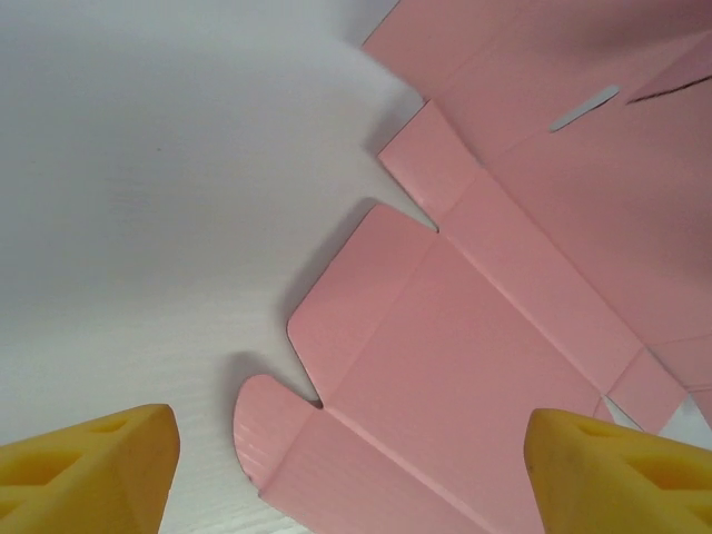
| left/right shift for the sheet seen at (x=445, y=367) (inches; positive means right) | 1.7 |
| the sheet seen at (x=445, y=367) forward separation from fingertips along the approach axis (inches) | 4.1 |
